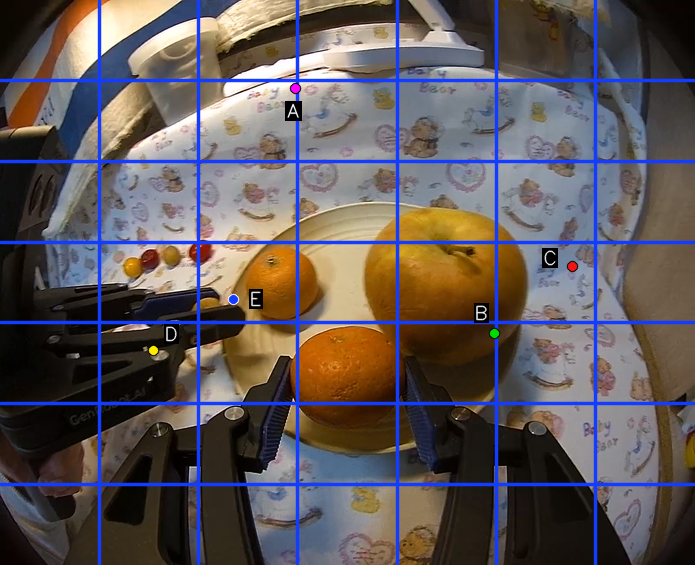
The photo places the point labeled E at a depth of 18.0 cm.
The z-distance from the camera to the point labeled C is 20.4 cm.
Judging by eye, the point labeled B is 9.9 cm from the camera.
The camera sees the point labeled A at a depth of 16.3 cm.
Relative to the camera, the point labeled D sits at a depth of 8.4 cm.
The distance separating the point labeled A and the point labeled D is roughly 20.5 cm.
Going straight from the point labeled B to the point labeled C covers 20.8 cm.
